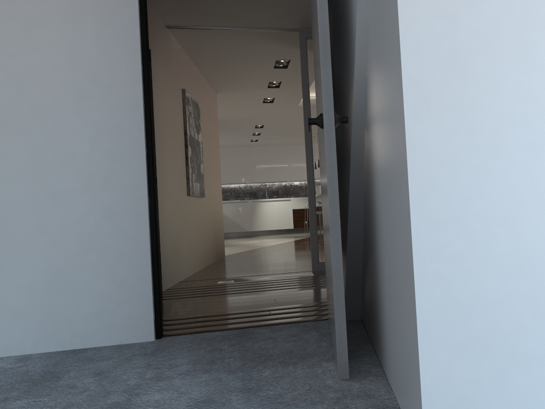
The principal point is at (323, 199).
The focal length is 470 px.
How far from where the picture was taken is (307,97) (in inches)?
191

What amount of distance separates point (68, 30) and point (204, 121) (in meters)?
3.81

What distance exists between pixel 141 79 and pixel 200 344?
1381 millimetres

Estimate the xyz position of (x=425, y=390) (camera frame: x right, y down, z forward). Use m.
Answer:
(0.24, 0.45, 1.12)

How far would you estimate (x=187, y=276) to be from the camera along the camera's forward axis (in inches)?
191

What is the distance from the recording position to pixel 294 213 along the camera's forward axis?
12.9 m

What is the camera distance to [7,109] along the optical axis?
2.30 meters

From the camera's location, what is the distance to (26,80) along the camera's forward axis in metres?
2.32

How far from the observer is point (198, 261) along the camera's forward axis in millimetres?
5416

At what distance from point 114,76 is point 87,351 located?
1.37 meters

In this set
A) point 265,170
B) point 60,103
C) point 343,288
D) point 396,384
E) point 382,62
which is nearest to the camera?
point 382,62

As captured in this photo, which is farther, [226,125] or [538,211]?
[226,125]

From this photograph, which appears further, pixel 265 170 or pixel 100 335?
pixel 265 170

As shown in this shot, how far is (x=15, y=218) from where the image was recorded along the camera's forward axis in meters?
2.29

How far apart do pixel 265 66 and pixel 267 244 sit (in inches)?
161

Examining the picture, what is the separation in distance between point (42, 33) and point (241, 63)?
361cm

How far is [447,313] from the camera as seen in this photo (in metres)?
1.13

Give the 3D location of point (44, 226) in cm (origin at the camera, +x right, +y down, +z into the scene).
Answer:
(-138, 13, 232)

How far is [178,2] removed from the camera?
13.4 feet

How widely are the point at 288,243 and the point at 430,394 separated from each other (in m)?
8.12

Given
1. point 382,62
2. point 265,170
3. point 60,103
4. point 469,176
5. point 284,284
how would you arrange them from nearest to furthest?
point 469,176 < point 382,62 < point 60,103 < point 284,284 < point 265,170

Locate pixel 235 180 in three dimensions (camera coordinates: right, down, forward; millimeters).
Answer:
(-2454, -543, 12986)

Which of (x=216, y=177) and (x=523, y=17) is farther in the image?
(x=216, y=177)
